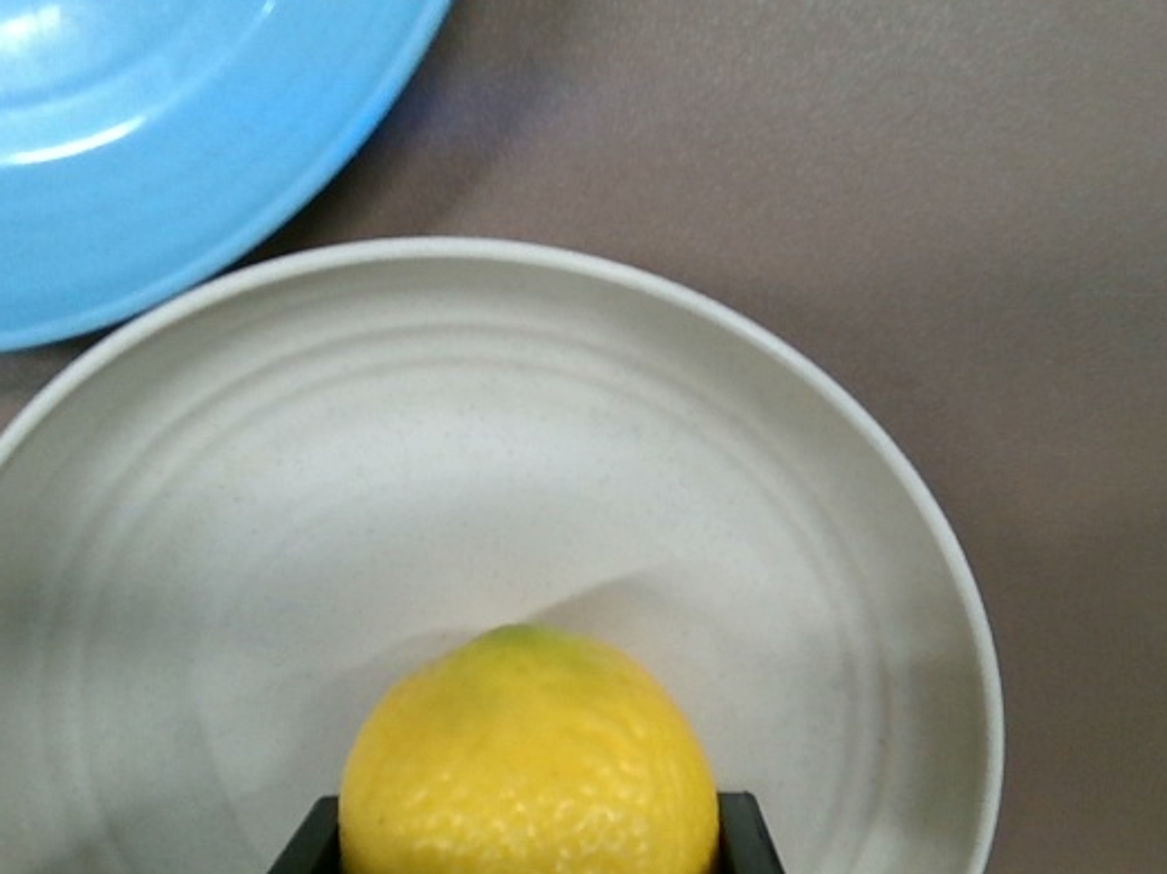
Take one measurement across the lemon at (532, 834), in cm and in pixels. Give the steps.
Actual size ≈ 5.7 cm
Opposite edges: (341, 834), (715, 834)
Size in the image = 715 − 341 = 374 px
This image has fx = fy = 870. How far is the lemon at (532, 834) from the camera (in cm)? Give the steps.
Distance = focal length × actual size ÷ size in the image = 870 × 5.7 ÷ 374 = 13.3 cm
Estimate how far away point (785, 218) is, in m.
0.149
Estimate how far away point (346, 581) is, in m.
0.157
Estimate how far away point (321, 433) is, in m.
0.147
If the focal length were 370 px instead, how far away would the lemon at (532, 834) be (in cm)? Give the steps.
Distance = focal length × actual size ÷ size in the image = 370 × 5.7 ÷ 374 = 5.6 cm
